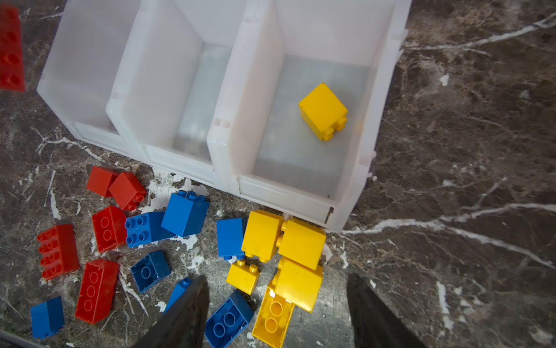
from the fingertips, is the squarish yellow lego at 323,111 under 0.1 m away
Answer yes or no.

No.

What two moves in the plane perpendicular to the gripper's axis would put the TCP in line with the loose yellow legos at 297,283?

0.022 m right, then 0.081 m down.

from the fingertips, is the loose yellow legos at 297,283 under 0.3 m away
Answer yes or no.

Yes.

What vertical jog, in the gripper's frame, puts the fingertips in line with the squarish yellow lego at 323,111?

0.052 m up.

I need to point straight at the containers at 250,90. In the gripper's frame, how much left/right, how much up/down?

0.022 m left, then 0.071 m up.

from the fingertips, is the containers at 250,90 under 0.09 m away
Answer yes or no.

No.

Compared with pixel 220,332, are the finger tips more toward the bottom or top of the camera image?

Top.

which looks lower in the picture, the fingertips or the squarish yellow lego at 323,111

The fingertips.

